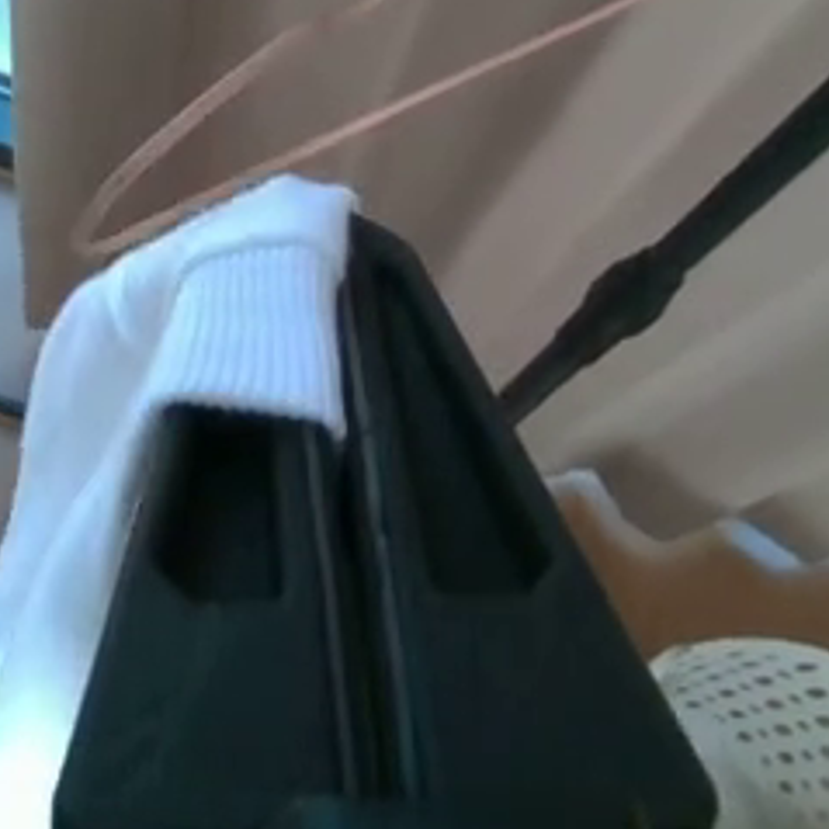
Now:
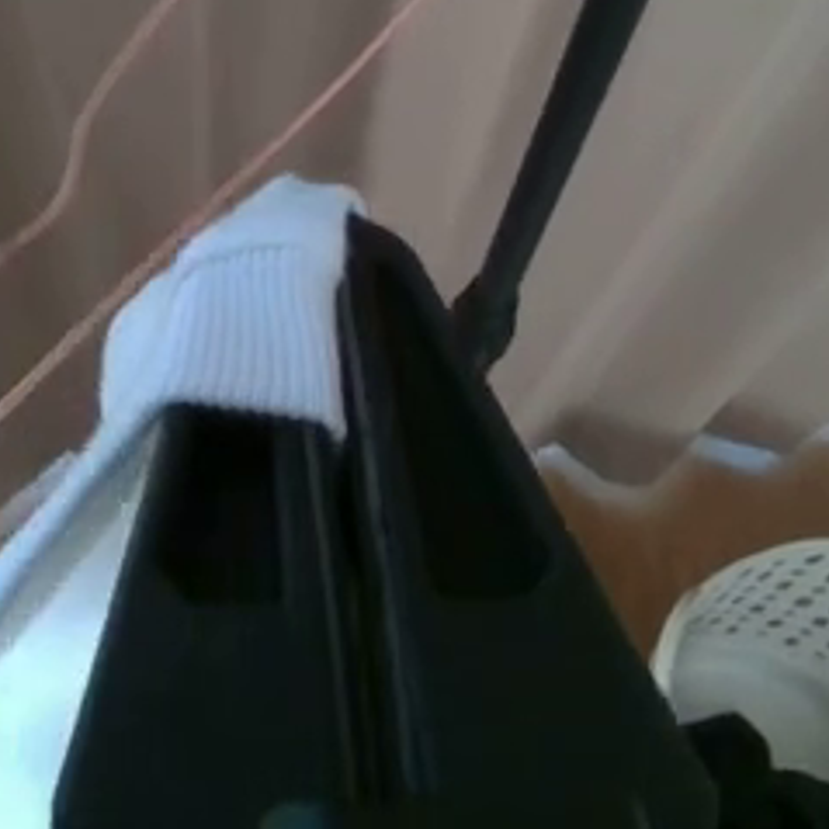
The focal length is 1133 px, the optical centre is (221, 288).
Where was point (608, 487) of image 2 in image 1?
[627, 528]
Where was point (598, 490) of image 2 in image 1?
[616, 528]
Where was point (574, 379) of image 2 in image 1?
[643, 414]
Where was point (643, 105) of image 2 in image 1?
out of view
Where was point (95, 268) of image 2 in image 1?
[250, 128]
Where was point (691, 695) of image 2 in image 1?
hidden
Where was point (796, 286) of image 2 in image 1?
out of view
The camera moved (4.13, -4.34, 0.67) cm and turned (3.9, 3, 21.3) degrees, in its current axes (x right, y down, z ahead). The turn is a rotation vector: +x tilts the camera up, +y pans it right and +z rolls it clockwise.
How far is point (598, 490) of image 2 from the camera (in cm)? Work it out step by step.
Same point in image 1: (616, 528)
Lens distortion: small
Corrected for the turn = (616, 528) rotated by (-3.9, -3, -21.3) degrees = (630, 454)
Disparity in y = 454 − 490 = -36 px
Pixels from centre = 454 − 288 = 166 px
Depth = (focal length × move down − pixels from centre × move ahead) / disparity = (1133 × (-4.34) − 166 × 0.67) / (-36) = (-4917.22 − 111.22) / (-36) = -5028.44 / (-36) = 139.7 cm
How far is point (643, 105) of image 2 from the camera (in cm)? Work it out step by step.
Same point in image 1: out of view, so can't triangulate
Depth by eye ≈ 77.5 cm
